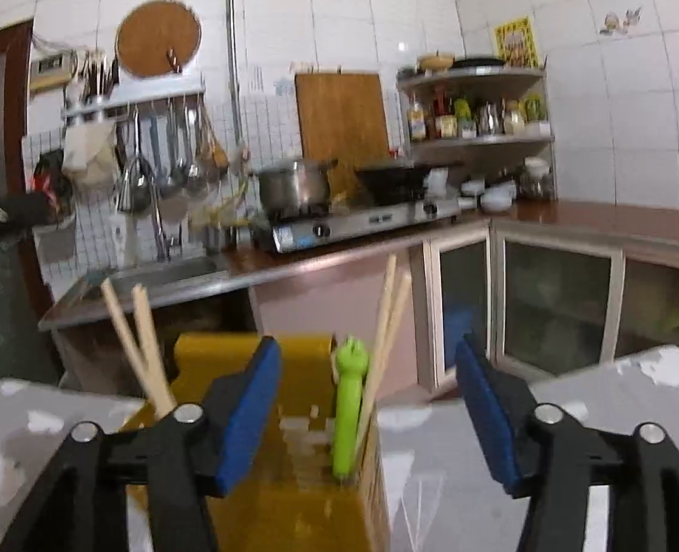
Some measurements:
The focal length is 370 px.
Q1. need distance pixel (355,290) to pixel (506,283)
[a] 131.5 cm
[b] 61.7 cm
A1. b

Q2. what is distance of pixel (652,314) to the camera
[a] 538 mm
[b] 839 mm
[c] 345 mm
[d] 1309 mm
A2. b

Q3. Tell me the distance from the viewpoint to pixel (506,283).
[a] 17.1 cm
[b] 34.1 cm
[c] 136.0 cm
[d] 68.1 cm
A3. c

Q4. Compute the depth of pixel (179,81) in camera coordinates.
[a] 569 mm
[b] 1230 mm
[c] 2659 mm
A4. b

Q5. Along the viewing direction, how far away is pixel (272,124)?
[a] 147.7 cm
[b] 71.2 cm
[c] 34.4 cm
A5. a

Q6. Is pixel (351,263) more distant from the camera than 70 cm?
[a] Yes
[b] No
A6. a

